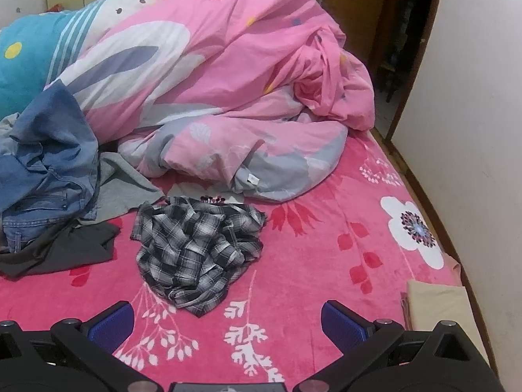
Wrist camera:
Width-wise, the plaid shirt located at [197, 246] comes in at 228 mm.
From the camera's viewpoint, the farther of the plaid shirt located at [197, 246] and the pink quilt located at [350, 241] is the pink quilt.
